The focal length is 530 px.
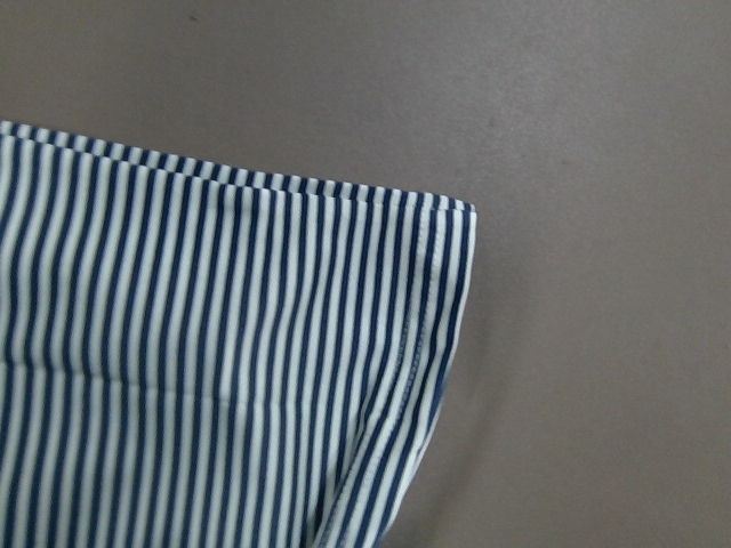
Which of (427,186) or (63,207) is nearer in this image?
(63,207)

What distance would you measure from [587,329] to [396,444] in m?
0.092

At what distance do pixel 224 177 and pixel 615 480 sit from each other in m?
0.196

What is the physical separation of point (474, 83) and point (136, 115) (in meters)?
0.127

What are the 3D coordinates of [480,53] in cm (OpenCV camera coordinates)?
(4.5, -8.6, 20.8)

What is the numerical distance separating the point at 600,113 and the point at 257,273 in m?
0.152

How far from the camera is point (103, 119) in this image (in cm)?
18.3

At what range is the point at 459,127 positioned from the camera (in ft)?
0.677

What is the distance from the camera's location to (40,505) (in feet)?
0.572

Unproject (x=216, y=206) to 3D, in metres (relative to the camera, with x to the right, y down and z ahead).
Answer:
(-0.053, -0.023, 0.187)

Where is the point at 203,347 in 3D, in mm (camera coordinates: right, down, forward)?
(-56, 26, 181)

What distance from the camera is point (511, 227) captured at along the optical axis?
0.689ft

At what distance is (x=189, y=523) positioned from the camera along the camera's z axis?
0.598 feet

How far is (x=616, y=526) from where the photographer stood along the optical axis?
0.713 feet

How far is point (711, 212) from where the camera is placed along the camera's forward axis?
0.225 m

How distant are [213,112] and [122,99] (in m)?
0.031

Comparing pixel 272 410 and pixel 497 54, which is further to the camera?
pixel 497 54

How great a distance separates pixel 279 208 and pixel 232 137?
3.1 cm

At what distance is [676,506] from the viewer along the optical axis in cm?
22.2

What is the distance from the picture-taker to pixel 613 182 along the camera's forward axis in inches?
8.57

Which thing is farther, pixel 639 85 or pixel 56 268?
pixel 639 85
